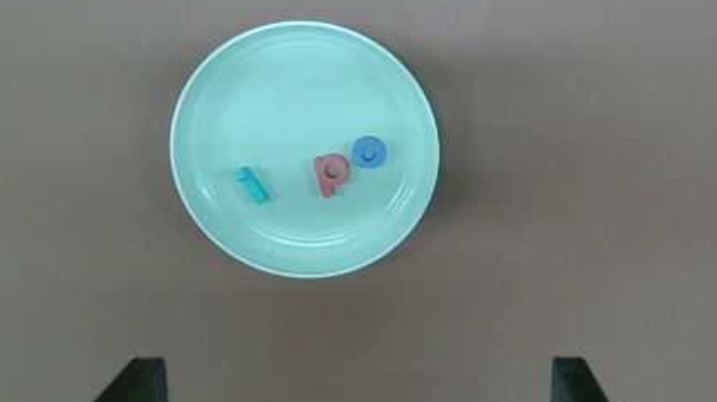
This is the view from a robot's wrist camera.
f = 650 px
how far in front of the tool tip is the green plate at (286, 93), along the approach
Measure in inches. 13.2 inches
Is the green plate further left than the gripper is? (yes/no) Yes
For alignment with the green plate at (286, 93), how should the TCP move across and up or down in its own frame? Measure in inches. 3.0 inches to the left / 2.2 inches up
